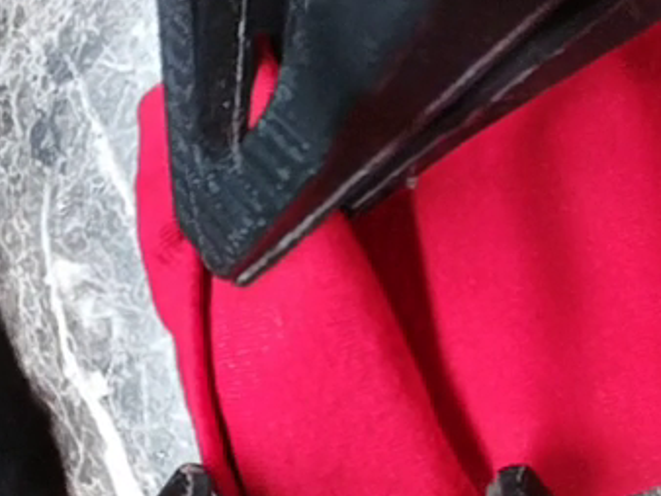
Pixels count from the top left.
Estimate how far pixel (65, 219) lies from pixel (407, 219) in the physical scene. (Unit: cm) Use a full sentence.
Going straight from pixel (407, 219) to pixel (65, 219) covers 6.4 centimeters.

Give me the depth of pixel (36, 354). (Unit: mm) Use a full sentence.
Pixel (36, 354) is at a depth of 118 millimeters.

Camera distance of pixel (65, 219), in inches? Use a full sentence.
Along the camera's viewing axis, pixel (65, 219) is 4.7 inches out.

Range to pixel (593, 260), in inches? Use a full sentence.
The distance from the camera to pixel (593, 260) is 3.7 inches.

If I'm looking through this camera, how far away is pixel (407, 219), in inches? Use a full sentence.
Seen from the camera, pixel (407, 219) lies at a depth of 4.0 inches.

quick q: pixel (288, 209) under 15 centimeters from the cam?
yep

